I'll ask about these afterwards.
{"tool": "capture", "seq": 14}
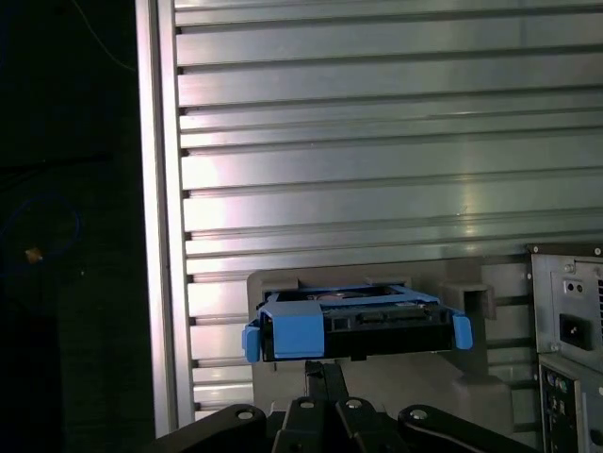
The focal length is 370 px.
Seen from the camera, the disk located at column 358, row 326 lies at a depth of 19.6 centimeters.
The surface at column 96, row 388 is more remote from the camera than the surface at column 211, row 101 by 77.1 centimeters.
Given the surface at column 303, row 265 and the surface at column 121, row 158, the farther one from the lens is the surface at column 121, row 158.
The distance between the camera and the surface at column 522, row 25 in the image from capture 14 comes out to 35.9 centimeters.
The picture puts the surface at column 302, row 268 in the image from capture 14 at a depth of 34.6 centimeters.
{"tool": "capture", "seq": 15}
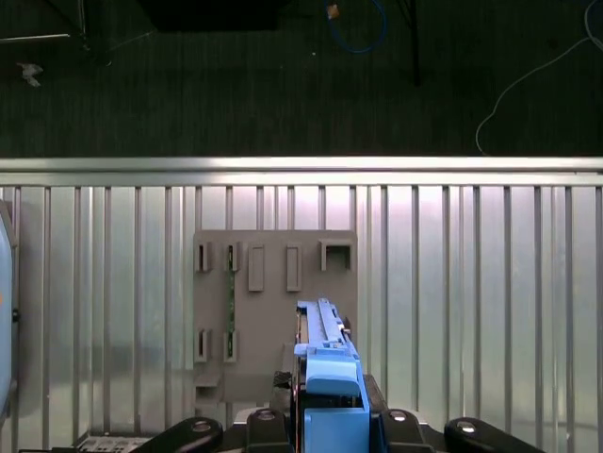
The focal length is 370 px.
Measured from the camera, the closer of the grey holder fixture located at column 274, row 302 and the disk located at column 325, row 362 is the disk.
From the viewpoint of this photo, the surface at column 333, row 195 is 47.9 centimeters away.
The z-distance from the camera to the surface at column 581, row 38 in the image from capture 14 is 36.0 centimeters.
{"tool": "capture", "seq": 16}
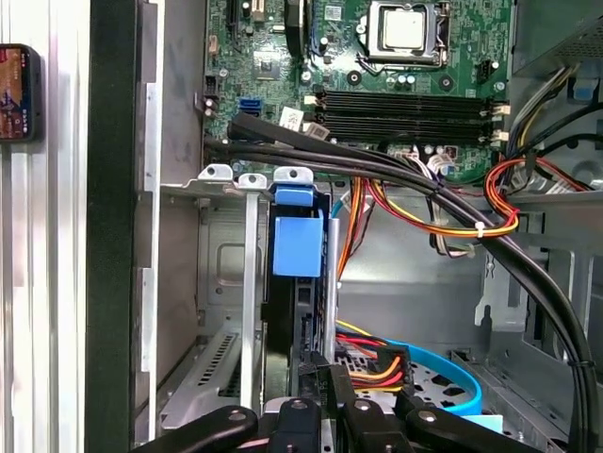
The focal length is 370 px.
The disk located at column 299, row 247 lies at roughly 16.4 centimeters from the camera.
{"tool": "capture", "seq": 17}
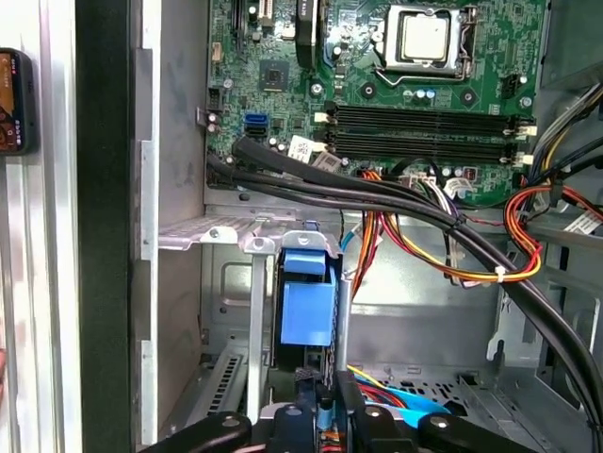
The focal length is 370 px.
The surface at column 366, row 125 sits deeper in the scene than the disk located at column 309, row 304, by 12.1 centimeters.
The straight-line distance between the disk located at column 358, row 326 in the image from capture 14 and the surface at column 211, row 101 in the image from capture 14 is 26.2 centimeters.
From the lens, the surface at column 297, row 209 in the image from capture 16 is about 16.7 centimeters away.
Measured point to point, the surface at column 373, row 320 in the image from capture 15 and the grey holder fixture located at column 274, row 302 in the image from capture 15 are 12.9 centimeters apart.
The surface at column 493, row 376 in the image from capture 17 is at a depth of 31.6 centimeters.
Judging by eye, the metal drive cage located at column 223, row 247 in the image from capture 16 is 31.8 centimeters from the camera.
